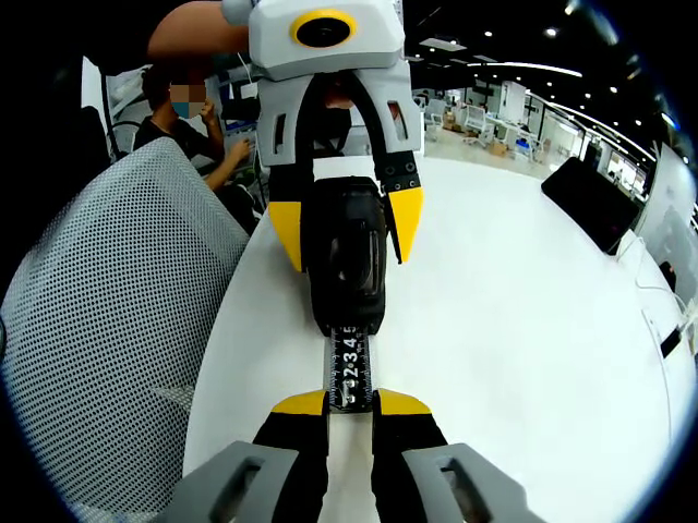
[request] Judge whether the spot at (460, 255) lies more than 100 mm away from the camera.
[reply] Yes.
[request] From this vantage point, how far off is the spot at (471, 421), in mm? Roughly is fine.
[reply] 108
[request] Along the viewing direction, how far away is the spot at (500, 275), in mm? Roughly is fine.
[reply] 190
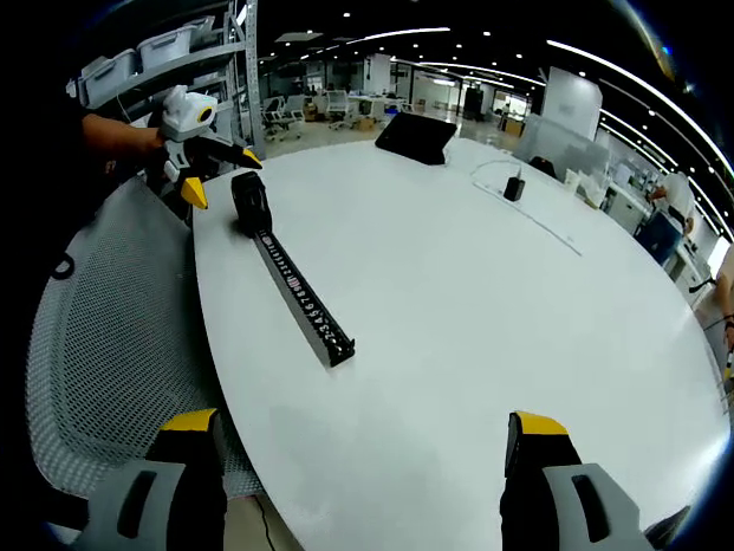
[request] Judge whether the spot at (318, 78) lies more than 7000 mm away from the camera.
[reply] No.
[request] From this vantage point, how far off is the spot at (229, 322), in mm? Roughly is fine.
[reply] 232
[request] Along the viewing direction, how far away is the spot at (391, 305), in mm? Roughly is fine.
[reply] 258
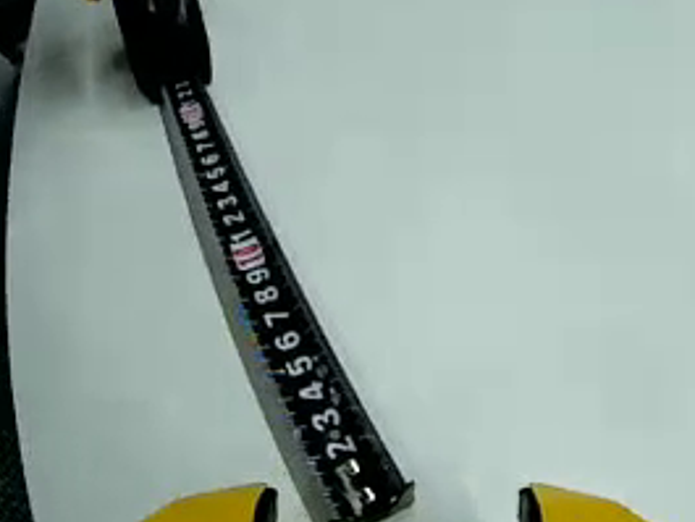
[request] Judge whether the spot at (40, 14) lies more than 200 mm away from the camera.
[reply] Yes.
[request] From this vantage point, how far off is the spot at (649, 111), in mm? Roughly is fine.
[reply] 247
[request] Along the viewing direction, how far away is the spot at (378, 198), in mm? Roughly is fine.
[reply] 227
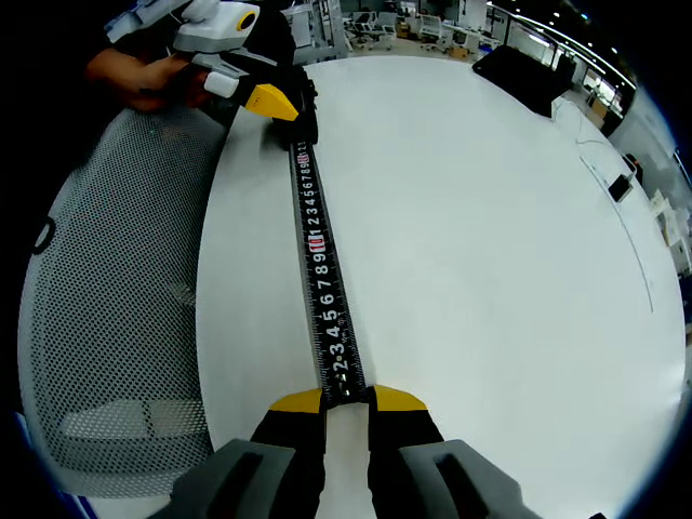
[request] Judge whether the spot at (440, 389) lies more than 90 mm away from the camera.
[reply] Yes.
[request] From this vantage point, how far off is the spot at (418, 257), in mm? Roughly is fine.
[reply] 156
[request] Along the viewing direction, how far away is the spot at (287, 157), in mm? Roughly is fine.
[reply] 212
